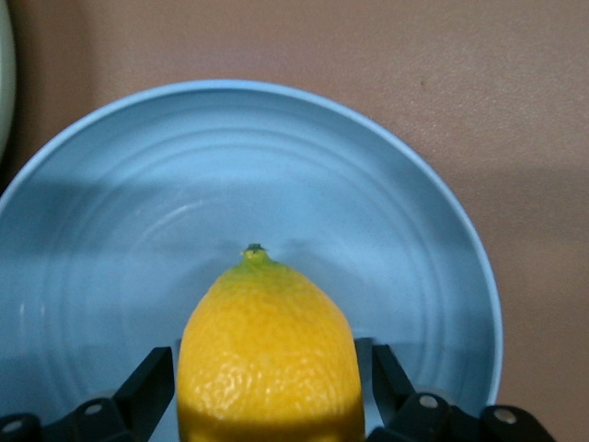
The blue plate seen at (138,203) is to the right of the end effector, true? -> no
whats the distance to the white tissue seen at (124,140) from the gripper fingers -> I can't answer that: there isn't a white tissue in the photo.
